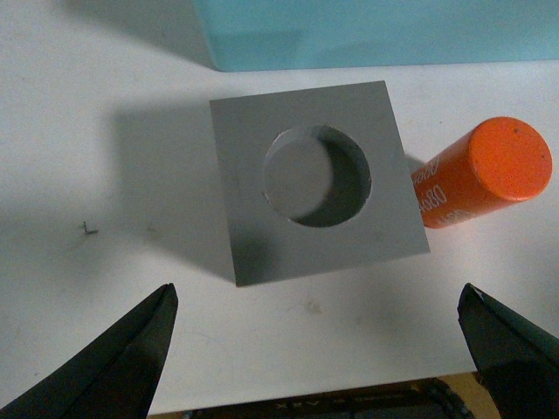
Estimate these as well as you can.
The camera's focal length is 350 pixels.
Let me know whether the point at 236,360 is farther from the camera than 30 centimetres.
Nope
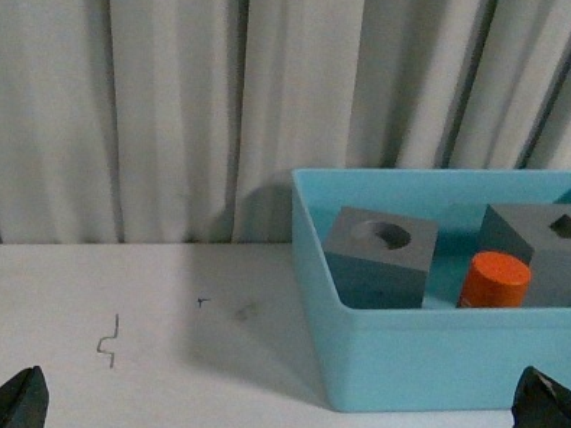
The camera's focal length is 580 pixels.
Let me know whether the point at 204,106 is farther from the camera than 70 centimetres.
Nope
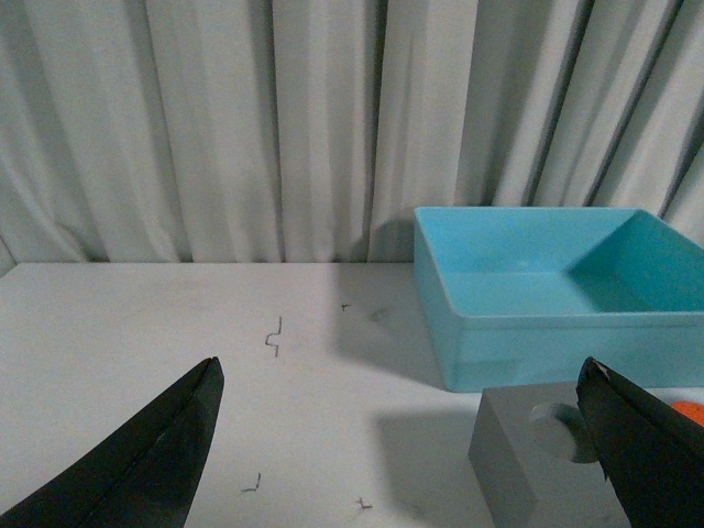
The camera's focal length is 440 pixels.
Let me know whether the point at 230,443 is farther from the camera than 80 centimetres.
Nope
